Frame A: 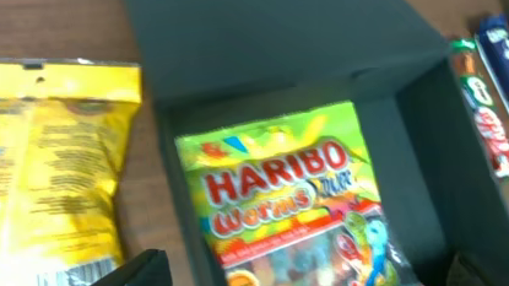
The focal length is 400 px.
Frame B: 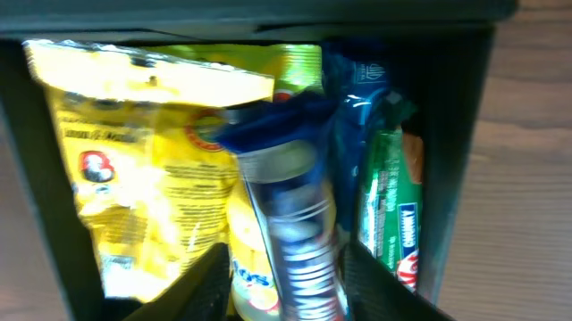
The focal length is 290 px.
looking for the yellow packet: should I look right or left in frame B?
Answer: Left.
